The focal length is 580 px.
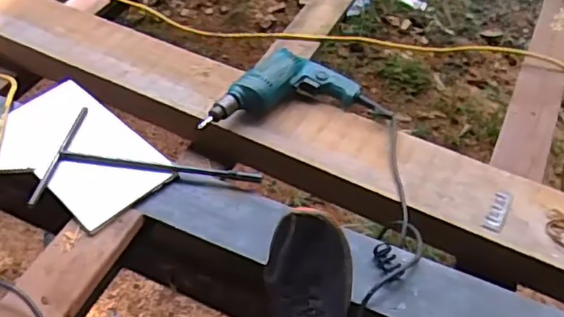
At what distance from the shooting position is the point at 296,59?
1.038 m

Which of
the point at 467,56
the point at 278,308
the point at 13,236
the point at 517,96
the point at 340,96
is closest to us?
the point at 278,308

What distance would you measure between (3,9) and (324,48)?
1521mm

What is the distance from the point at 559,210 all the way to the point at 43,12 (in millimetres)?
1068

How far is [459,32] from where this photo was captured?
2718 millimetres

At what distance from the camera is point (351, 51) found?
2576mm

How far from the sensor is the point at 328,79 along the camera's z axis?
1038mm

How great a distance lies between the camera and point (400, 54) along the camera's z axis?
2.554 metres

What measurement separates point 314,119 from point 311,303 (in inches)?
16.22

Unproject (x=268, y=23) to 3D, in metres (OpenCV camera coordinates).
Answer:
(-0.066, -0.654, 2.804)

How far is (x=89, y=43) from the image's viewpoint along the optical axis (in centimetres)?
118.6

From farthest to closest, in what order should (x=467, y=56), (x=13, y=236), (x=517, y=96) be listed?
(x=467, y=56) > (x=13, y=236) > (x=517, y=96)

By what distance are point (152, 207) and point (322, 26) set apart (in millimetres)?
714

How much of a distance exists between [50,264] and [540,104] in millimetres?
940

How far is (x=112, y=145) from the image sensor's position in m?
0.901

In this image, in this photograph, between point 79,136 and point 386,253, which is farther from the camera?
point 79,136

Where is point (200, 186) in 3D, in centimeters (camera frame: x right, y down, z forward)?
(-12.0, 4.1, 85.4)

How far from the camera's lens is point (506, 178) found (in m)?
0.911

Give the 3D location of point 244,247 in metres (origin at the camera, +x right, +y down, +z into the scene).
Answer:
(-0.051, 0.120, 0.784)

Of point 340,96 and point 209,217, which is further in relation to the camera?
point 340,96

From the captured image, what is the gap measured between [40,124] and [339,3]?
80.8cm

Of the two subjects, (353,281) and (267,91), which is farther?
(267,91)

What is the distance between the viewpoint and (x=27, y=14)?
1.239 metres
